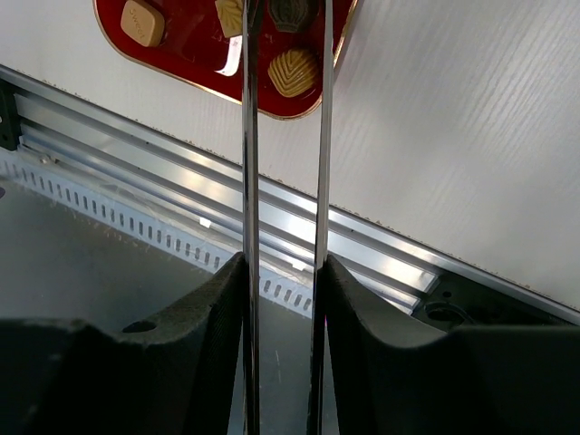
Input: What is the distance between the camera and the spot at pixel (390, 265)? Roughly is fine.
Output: 29 cm
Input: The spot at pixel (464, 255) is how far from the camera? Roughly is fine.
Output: 27 cm
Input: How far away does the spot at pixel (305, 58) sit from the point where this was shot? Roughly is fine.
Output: 21 cm
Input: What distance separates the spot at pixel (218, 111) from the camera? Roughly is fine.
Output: 27 cm
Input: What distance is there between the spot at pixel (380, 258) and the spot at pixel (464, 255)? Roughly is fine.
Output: 6 cm
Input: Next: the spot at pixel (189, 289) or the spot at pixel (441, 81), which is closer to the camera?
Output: the spot at pixel (441, 81)
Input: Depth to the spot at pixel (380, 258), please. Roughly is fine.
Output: 29 cm
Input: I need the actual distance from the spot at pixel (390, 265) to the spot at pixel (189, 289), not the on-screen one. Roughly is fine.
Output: 22 cm
